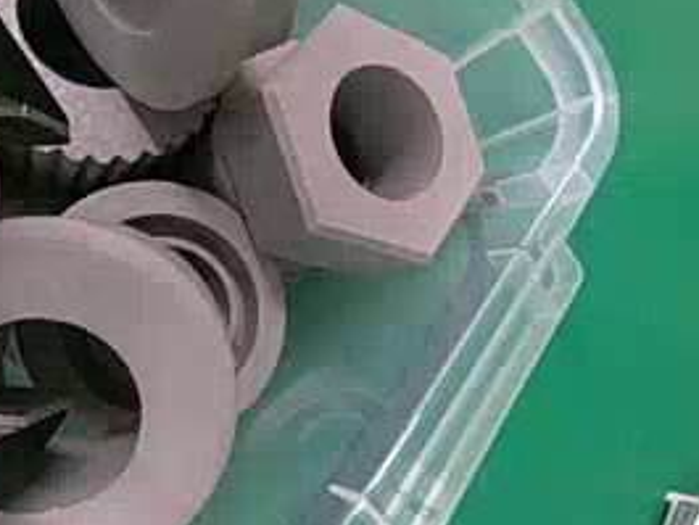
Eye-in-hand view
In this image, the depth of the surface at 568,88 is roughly 22.4 centimetres.
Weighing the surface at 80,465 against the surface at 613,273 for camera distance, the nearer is the surface at 80,465.
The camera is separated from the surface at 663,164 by 48.9 centimetres.
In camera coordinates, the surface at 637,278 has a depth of 44.9 centimetres.
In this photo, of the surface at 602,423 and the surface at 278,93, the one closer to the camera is the surface at 278,93.
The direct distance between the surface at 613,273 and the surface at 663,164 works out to 12.2 centimetres.
